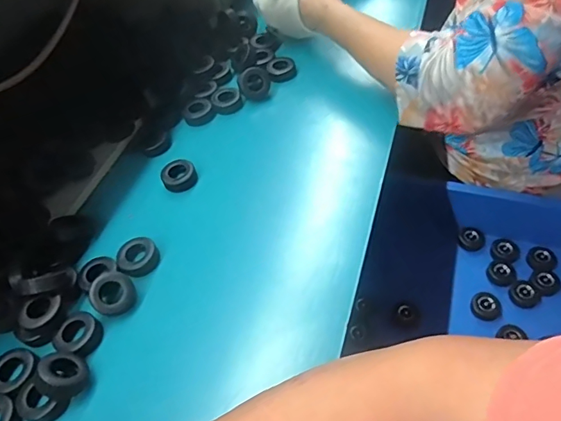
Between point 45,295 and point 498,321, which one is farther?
point 498,321

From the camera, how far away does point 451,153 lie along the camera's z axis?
27.29 inches

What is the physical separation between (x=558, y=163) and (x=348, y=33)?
353 millimetres

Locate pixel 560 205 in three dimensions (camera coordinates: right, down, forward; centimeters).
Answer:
(40.4, -0.7, 65.2)

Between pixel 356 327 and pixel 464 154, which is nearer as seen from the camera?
pixel 356 327

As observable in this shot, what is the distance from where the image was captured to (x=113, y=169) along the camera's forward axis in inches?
21.01

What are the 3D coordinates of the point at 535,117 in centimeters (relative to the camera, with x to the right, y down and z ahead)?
(33.9, -12.3, 60.1)

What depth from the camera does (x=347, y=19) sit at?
52.3cm

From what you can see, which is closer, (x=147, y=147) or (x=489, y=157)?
(x=147, y=147)

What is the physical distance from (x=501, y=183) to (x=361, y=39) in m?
0.32

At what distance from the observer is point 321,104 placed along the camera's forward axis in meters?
0.60

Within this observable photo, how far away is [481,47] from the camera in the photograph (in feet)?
1.37

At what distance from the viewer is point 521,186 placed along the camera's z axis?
2.157 ft

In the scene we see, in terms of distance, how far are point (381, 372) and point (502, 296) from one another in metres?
0.46

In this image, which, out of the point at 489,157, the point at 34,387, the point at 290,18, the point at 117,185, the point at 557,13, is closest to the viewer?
the point at 34,387

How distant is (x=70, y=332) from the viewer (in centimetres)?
40.2

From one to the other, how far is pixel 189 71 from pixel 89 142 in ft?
0.52

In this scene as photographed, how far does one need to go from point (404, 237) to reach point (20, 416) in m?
0.48

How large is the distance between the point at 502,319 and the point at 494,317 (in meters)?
0.01

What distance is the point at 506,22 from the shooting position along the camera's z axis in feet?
1.32

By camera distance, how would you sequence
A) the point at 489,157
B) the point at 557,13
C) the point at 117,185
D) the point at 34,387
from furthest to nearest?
the point at 489,157
the point at 117,185
the point at 557,13
the point at 34,387

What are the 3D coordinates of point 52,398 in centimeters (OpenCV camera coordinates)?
(-17.6, 14.5, 35.6)

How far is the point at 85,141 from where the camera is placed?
0.55 m
